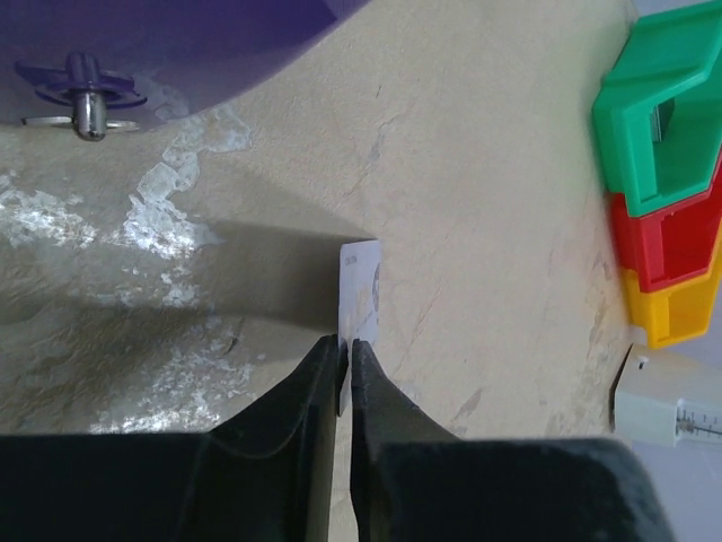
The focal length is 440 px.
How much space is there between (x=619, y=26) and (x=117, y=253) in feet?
1.528

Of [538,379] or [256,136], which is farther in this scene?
[538,379]

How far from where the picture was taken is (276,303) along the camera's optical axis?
176 mm

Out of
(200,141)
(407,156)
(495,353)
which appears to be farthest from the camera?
(495,353)

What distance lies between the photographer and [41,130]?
0.116 metres

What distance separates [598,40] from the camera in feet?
1.216

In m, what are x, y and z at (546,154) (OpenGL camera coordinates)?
(0.134, 0.090, -0.328)

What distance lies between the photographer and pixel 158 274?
142 millimetres

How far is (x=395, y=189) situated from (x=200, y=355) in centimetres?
11.8

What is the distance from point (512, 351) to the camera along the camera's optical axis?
1.095ft

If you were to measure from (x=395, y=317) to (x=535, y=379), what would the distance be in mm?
205

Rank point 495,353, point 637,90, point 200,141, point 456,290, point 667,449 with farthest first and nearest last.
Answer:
point 667,449, point 637,90, point 495,353, point 456,290, point 200,141

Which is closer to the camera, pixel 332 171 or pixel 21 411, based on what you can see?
pixel 21 411

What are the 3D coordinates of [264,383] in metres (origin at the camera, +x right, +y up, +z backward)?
(-0.042, -0.044, -0.176)

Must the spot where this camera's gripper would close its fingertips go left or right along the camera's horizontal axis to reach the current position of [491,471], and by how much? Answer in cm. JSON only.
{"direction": "right", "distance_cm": 1.7}

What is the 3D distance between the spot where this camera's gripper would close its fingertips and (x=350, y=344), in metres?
0.007

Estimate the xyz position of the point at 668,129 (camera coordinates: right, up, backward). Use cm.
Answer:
(31.2, 15.1, -45.2)

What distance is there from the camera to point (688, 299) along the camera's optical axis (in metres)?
0.575

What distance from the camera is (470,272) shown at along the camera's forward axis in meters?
0.276

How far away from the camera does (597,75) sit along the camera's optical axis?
0.379 meters

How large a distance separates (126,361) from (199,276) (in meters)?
0.035

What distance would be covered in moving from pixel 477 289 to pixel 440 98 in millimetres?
120

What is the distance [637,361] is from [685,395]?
0.212 feet

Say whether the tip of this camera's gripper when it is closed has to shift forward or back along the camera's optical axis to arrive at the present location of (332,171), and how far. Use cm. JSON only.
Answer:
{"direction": "forward", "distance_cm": 3.8}

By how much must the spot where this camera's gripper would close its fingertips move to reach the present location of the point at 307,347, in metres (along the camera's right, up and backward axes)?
(-0.018, -0.007, -0.042)

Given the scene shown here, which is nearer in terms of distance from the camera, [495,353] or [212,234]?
[212,234]

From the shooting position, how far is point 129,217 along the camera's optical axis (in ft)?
0.436
